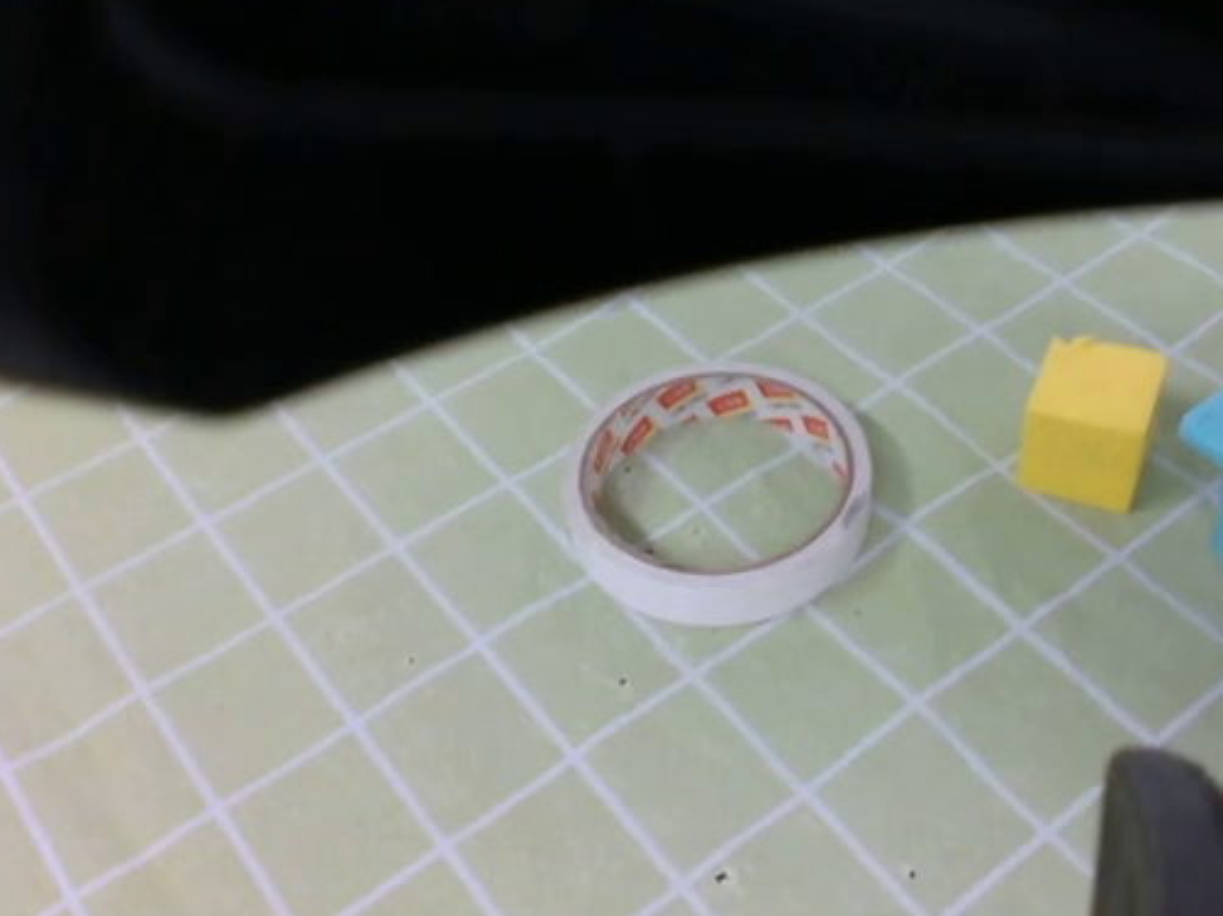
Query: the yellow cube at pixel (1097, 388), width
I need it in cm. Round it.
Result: 4 cm
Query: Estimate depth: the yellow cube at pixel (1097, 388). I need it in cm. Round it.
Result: 45 cm
